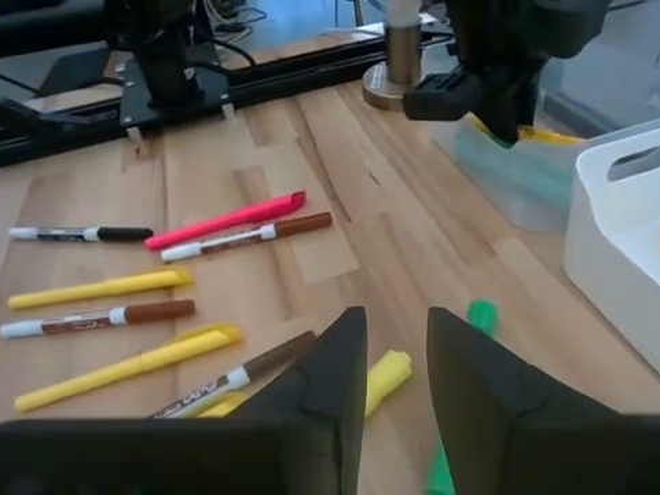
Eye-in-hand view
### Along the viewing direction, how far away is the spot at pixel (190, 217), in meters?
Approx. 0.395 m.

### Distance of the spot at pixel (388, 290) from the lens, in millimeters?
Approx. 306 mm.

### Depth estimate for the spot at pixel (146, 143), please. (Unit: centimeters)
Approx. 50.4 cm.

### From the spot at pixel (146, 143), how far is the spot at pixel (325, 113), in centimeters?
Approx. 19.9 cm.

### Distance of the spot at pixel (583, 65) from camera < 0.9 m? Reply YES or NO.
YES.

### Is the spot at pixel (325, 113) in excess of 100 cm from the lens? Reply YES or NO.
NO.

